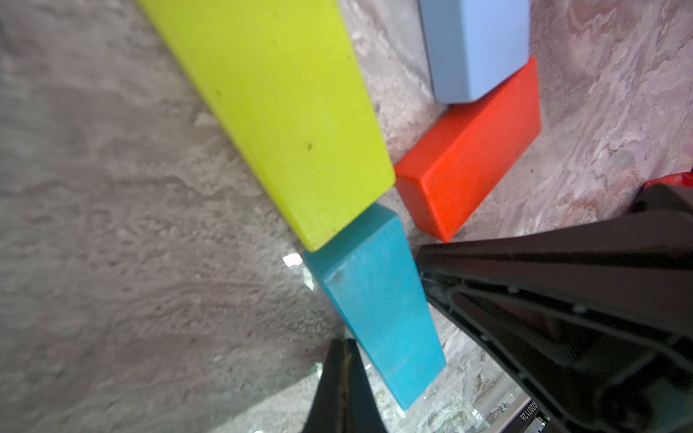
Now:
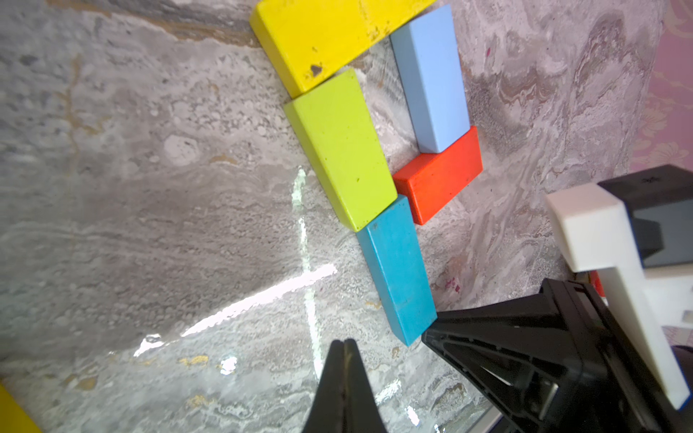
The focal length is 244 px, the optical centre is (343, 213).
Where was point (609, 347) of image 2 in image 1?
out of view
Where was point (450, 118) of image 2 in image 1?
[499, 33]
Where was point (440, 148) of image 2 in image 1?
[475, 93]
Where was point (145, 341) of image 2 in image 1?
out of view
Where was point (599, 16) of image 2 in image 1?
out of view
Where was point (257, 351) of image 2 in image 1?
out of view
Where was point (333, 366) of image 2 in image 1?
on the gripper
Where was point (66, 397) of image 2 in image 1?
out of view
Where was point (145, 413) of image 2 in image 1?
out of view
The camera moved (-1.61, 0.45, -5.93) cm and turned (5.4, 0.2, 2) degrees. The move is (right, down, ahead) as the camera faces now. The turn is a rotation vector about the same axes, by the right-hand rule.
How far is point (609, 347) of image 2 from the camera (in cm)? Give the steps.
Same point in image 1: out of view, so can't triangulate
Depth by eye ≈ 12.5 cm
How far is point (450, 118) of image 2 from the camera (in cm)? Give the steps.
Same point in image 1: (499, 33)
Lens distortion: small, but non-square pixels can throw off triangulation
Depth by eye ≈ 13.2 cm
